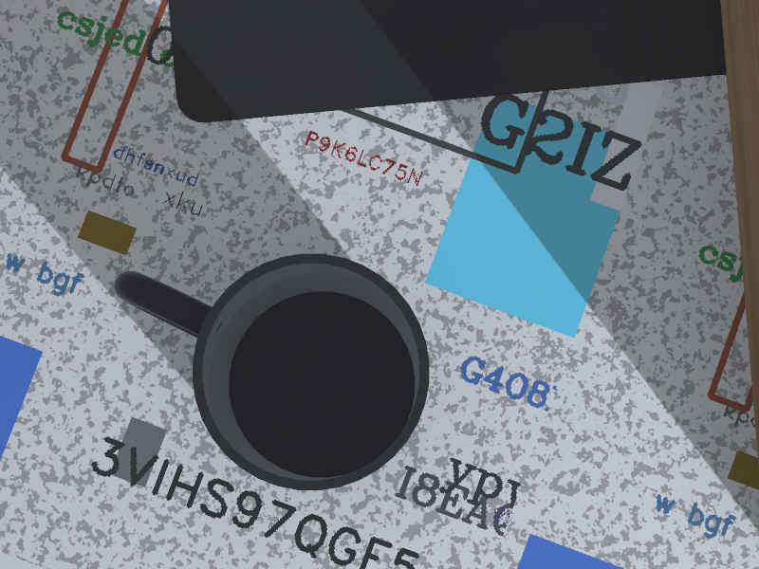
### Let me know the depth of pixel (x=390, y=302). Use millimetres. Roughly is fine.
547mm

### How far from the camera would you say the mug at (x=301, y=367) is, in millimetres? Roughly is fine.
616mm

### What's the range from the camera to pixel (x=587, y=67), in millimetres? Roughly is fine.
630mm

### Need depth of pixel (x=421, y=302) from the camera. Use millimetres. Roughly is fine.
622mm

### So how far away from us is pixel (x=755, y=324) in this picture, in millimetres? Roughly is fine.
606mm

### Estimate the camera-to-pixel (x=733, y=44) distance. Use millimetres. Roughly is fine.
614mm

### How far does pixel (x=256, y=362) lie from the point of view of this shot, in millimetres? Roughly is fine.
616mm

